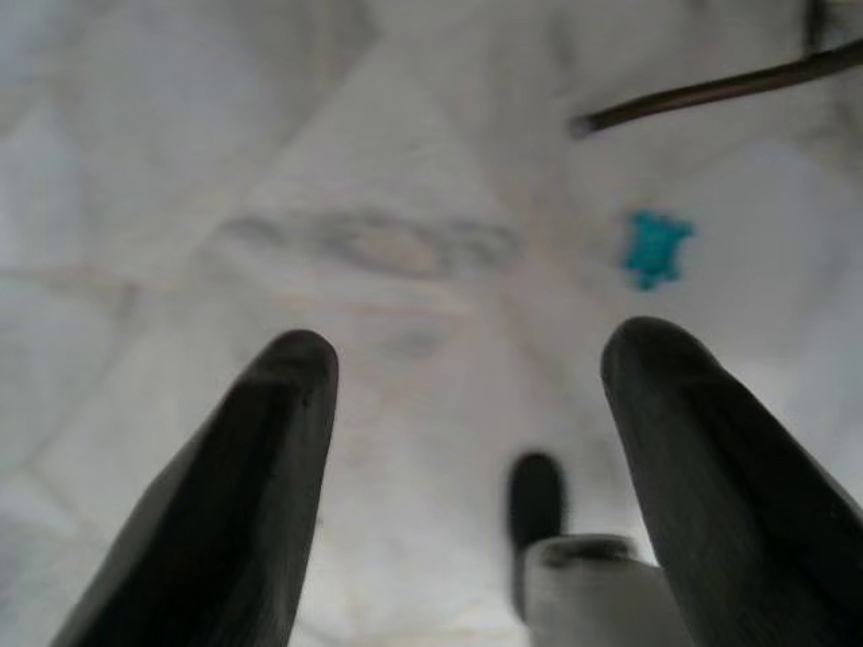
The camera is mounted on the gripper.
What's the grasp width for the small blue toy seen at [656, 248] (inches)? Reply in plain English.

The small blue toy seen at [656, 248] is roughly 2.5 inches across.

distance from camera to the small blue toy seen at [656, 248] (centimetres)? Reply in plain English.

The z-distance from the camera to the small blue toy seen at [656, 248] is 64.8 centimetres.

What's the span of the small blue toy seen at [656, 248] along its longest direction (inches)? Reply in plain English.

The longest measurement of the small blue toy seen at [656, 248] is around 3.7 inches.

